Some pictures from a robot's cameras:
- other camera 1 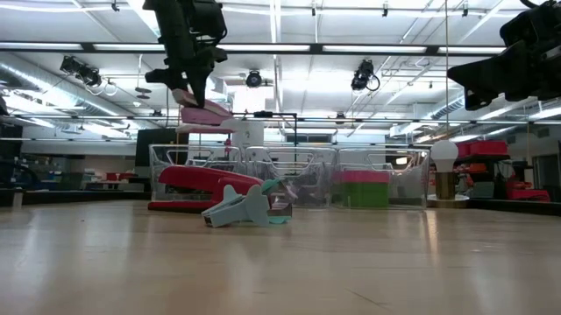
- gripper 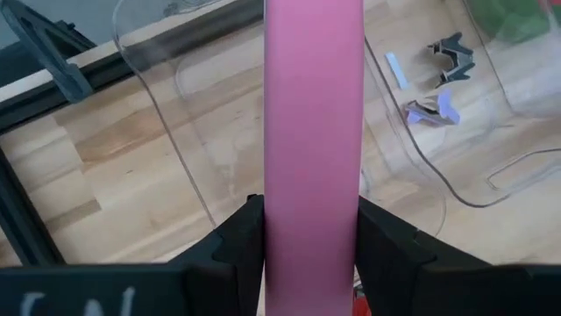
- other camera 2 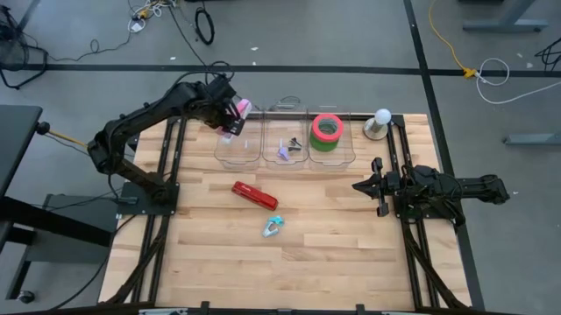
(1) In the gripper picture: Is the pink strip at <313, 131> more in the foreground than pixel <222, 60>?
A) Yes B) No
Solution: A
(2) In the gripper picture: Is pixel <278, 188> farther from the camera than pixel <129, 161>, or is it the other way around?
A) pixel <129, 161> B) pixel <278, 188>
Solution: A
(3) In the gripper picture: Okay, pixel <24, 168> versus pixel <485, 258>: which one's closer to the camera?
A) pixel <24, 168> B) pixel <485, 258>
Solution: A
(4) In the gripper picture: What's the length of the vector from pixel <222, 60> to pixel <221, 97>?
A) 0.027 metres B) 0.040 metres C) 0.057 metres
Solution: B
